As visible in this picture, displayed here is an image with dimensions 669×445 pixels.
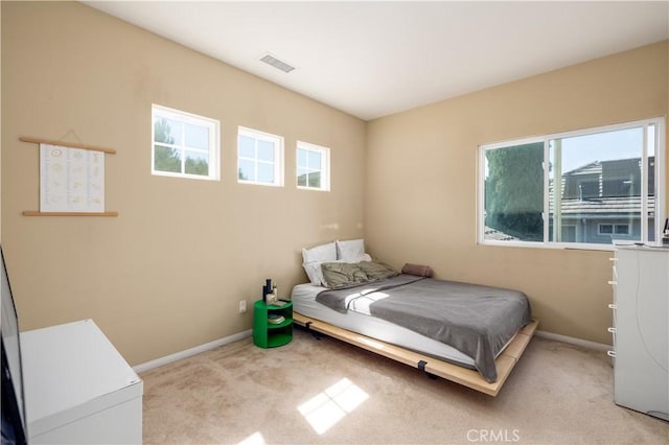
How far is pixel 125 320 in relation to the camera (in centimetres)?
249

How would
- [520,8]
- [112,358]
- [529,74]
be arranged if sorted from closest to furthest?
[112,358], [520,8], [529,74]

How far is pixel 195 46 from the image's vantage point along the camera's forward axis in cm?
284

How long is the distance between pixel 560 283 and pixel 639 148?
149 centimetres

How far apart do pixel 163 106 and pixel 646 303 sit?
156 inches

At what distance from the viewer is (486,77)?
11.2 feet

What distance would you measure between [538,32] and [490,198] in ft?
5.92

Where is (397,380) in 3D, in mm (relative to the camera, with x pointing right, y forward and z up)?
(509, 2445, -1275)

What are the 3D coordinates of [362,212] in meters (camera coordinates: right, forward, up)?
(0.45, 4.92, 0.16)

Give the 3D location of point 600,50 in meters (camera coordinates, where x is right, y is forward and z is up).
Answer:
(2.52, 2.88, 1.63)

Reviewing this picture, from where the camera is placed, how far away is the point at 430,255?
4.19 m

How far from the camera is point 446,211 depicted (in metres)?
4.04

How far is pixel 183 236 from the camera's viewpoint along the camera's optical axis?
2824 mm

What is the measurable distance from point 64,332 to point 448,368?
2.30m

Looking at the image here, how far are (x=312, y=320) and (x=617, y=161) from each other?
352 centimetres

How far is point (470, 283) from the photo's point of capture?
379cm

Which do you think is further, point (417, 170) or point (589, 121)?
point (417, 170)

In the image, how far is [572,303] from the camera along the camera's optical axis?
3.15 m

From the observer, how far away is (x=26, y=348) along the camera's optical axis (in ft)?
3.80

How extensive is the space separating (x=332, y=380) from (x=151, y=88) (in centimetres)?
290

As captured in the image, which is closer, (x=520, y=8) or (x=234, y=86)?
(x=520, y=8)

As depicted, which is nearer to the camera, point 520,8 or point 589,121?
point 520,8

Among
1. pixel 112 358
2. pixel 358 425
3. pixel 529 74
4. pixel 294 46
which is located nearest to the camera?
pixel 112 358
